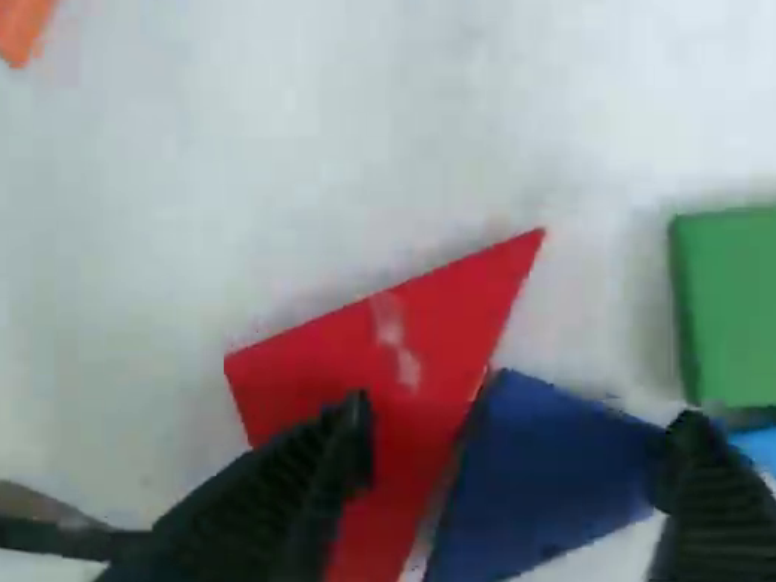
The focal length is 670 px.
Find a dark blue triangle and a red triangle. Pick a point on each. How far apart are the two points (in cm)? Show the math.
Dark blue triangle: pixel (551, 478), depth ≈ 13.1 cm
Red triangle: pixel (415, 343), depth ≈ 13.6 cm
Gap in the image plane ≈ 3.7 cm
Depth gap = 13.6 − 13.1 = 0.5 cm
Straight-line distance = √(gap in the image plane² + depth gap²) = √(3.7² + 0.5²) = 3.7 cm
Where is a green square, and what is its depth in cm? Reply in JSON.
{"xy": [770, 281], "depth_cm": 12.7}
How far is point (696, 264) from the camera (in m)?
0.13
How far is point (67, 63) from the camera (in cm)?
15.0
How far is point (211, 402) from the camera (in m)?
0.14
